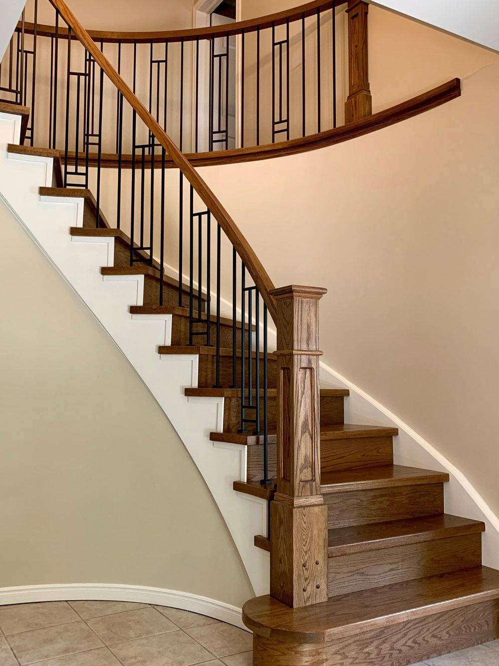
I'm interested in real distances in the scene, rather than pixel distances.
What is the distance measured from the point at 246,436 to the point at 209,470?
13.4 inches

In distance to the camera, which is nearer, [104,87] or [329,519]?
[329,519]

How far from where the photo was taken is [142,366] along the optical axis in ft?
9.68

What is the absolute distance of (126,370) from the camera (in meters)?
2.99

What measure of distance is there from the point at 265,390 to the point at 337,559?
0.71 m

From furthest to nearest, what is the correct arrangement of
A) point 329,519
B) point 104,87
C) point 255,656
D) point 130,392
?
1. point 104,87
2. point 130,392
3. point 329,519
4. point 255,656

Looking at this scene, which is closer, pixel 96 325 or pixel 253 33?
pixel 96 325

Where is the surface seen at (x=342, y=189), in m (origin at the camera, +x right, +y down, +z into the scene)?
(0.56, -0.87, 3.58)

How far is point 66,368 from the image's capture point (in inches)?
118

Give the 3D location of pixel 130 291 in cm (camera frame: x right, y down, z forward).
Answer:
(-60, -21, 301)

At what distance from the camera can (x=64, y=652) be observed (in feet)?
7.75

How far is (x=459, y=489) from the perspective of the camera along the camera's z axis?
111 inches

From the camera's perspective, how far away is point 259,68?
473 cm

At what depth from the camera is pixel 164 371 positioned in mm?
2902

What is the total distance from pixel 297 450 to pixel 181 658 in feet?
3.12

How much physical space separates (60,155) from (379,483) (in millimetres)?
2654

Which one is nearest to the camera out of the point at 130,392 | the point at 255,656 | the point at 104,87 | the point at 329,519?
the point at 255,656

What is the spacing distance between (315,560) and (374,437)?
3.26 ft

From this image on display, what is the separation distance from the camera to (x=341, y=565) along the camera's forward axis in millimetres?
2285

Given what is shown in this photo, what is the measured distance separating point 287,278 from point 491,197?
139 centimetres

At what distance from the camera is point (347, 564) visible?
90.4 inches

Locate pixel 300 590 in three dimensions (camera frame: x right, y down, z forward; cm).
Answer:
(18, 93, 214)

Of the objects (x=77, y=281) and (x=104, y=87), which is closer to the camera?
(x=77, y=281)
